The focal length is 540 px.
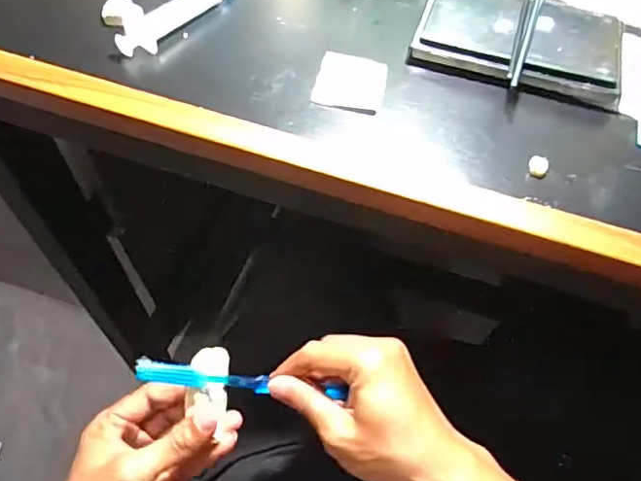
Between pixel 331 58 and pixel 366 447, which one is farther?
pixel 331 58

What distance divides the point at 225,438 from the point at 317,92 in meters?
0.245

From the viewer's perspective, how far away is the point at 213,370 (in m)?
0.380

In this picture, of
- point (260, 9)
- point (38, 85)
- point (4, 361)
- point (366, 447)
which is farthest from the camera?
point (4, 361)

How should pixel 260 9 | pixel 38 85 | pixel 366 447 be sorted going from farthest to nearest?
pixel 260 9 > pixel 38 85 > pixel 366 447

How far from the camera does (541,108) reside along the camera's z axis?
38.4cm

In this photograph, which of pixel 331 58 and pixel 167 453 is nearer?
pixel 167 453

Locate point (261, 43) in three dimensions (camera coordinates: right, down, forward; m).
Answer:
(-0.045, -0.150, 0.413)

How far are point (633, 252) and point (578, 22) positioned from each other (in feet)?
0.640

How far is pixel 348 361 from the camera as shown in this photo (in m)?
0.357

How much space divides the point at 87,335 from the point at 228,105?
91.4cm

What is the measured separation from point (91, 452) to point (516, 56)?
0.391m

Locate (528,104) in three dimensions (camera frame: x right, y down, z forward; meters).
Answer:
(0.152, -0.099, 0.385)

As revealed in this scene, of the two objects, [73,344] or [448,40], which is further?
[73,344]

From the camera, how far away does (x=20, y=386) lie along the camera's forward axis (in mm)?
1091

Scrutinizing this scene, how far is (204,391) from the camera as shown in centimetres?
37.4

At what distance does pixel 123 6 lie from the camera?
41.3 centimetres

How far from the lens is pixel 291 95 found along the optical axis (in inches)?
15.05

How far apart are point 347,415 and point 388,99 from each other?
0.220 m

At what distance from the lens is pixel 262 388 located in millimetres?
381

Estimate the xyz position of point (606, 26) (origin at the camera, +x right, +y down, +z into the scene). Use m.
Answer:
(0.219, -0.164, 0.401)

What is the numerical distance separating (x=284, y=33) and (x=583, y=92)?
227 millimetres

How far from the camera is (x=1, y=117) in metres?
0.481
